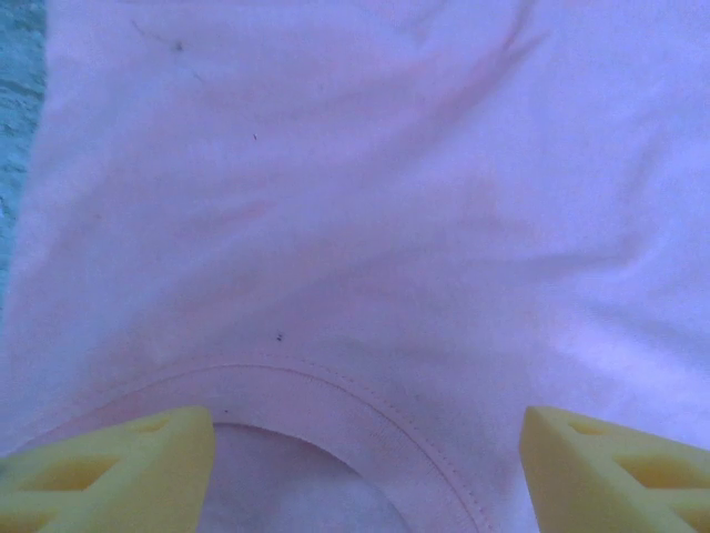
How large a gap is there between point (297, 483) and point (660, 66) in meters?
0.17

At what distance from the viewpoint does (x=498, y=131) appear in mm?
134

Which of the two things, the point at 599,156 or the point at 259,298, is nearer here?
the point at 259,298

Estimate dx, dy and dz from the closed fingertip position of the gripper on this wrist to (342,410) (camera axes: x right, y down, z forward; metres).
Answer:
(-0.006, 0.003, 0.023)

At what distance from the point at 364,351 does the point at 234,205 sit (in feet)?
0.18

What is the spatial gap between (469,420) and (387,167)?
0.251ft

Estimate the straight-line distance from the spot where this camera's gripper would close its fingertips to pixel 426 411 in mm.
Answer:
34

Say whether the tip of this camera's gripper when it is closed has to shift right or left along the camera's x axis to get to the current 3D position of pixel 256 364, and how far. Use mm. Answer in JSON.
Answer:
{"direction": "left", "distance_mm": 29}

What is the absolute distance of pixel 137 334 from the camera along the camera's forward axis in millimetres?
112

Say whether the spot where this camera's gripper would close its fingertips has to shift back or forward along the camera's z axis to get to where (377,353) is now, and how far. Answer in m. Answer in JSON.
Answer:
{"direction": "forward", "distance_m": 0.028}

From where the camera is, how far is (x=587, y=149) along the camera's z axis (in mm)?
138

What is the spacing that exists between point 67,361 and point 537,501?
4.51 inches

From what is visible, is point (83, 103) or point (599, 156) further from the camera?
point (599, 156)

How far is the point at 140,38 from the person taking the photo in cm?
12.1

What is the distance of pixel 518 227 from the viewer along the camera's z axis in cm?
13.2

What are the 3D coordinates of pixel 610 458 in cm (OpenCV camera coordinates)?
(3.9, 3.0, 6.7)

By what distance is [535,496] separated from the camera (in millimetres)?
87

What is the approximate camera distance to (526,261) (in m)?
0.13

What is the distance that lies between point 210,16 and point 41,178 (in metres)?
0.07

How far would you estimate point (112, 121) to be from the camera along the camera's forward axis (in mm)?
117

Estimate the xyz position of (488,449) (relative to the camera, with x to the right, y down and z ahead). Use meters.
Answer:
(0.036, 0.052, 0.123)

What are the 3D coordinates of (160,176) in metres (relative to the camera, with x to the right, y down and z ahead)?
(-0.054, -0.025, 0.117)

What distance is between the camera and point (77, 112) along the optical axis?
4.56 inches

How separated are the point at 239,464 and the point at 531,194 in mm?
113
